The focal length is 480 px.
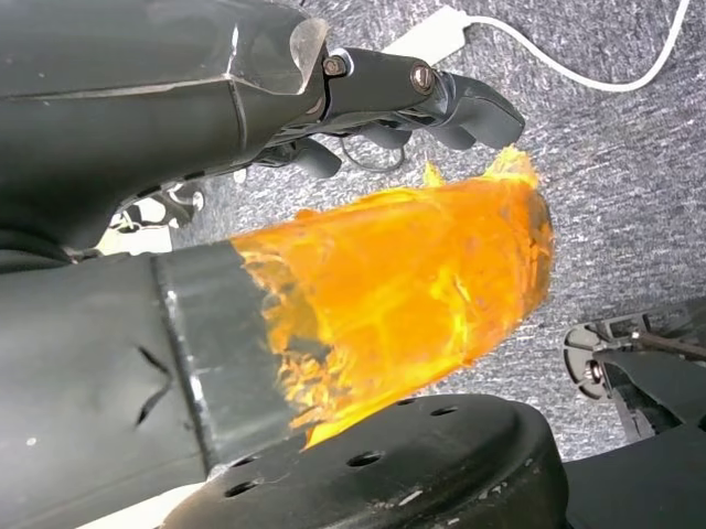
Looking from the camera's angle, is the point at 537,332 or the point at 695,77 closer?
the point at 695,77

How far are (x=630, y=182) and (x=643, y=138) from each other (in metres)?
0.046

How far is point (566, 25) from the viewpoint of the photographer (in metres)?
0.506

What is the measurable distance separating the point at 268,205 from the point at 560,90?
52.5cm

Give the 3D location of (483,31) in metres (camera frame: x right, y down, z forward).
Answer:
(0.159, -0.283, 0.567)

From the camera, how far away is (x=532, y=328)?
568mm

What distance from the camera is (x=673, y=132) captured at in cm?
44.8

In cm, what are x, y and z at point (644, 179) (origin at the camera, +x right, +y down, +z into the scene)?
(30.3, -8.9, 46.8)

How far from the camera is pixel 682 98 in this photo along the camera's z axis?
440 millimetres

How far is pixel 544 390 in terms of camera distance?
1.852 feet

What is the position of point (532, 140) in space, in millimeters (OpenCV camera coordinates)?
(211, -146, 544)

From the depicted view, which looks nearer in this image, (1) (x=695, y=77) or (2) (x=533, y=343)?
(1) (x=695, y=77)

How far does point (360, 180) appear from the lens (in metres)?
0.719

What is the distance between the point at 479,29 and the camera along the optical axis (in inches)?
22.46

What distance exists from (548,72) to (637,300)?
272 millimetres

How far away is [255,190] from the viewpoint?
886mm

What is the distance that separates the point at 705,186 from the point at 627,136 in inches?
3.62

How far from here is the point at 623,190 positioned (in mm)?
483

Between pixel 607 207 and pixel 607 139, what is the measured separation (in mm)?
73

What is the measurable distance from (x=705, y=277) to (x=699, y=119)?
0.505 ft
